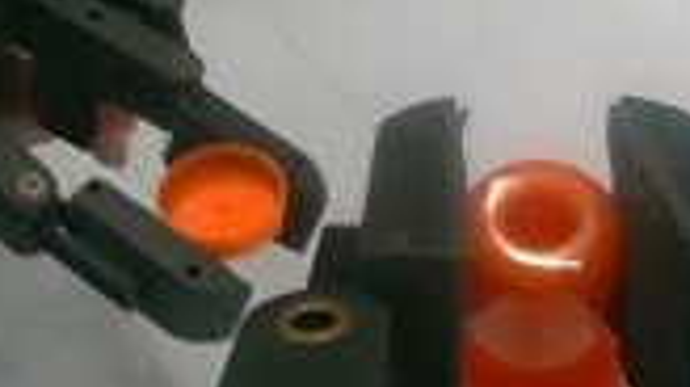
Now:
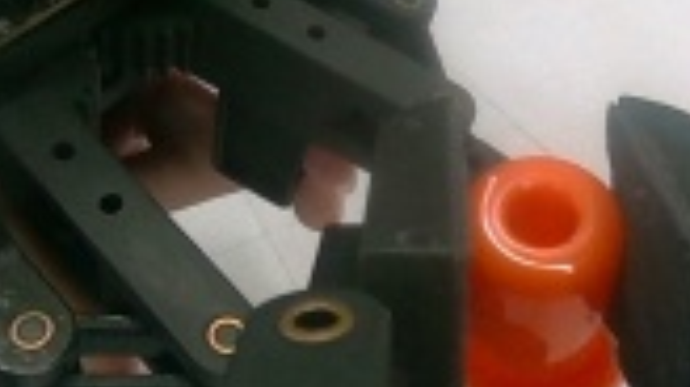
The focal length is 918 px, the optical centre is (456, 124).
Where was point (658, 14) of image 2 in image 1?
[560, 78]
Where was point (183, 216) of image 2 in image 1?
hidden
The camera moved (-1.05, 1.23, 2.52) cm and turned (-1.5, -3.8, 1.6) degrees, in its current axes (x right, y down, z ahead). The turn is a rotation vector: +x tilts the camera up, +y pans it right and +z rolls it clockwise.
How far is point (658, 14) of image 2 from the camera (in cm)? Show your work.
In image 1: (560, 78)
Lens distortion: small
Without the rotation = (560, 78) rotated by (1.5, 3.8, -1.6) degrees = (621, 50)
Shift in x = 621 - 658 = -37 px
Pixels from centre = 621 - 456 = 165 px
Depth = (focal length * move right - pixels from centre * move ahead) / shift = (918 * (-1.05) - 165 * 2.52) / (-37) = (-963.9 - 415.8) / (-37) = -1379.7 / (-37) = 37.3 cm
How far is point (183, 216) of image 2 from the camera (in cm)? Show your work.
In image 1: hidden, so can't triangulate
Depth ≈ 30.6 cm
